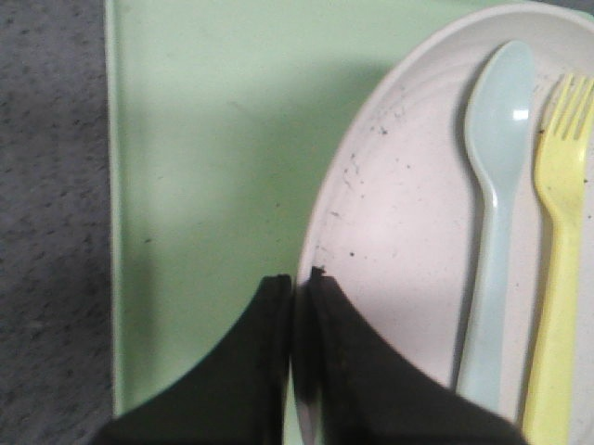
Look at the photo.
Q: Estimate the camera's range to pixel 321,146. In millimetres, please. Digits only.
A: 251
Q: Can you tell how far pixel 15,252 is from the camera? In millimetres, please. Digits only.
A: 183
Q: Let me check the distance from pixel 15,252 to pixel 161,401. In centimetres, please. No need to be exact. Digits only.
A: 15
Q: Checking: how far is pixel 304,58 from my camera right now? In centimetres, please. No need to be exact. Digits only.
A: 26
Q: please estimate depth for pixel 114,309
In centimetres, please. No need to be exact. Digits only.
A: 19
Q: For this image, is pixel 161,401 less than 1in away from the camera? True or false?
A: false
